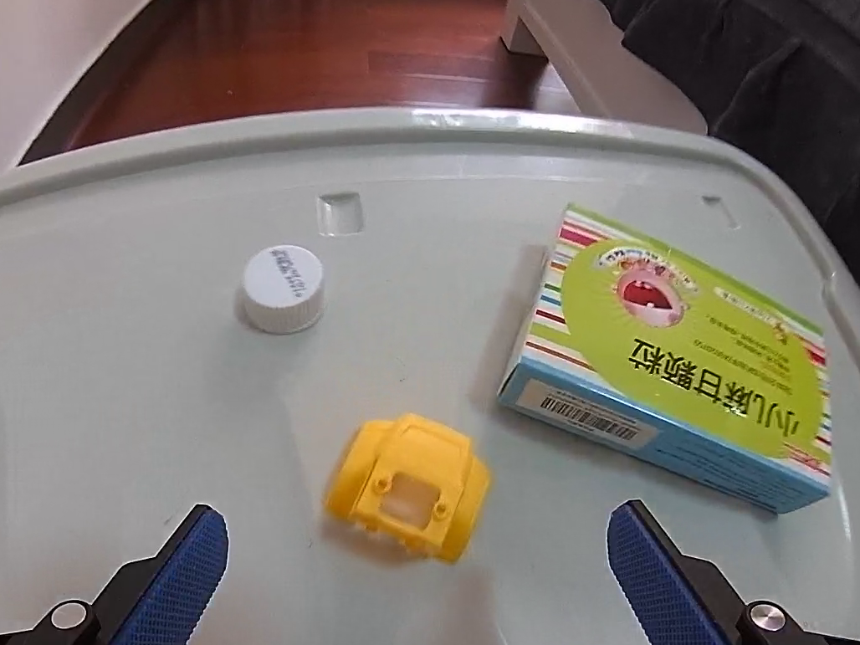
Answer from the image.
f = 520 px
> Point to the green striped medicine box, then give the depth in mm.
(x=673, y=366), 166 mm
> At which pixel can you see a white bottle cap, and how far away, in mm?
(x=283, y=290), 179 mm
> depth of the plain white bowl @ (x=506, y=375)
plain white bowl not visible
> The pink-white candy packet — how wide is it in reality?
not in this picture
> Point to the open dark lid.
open dark lid not found
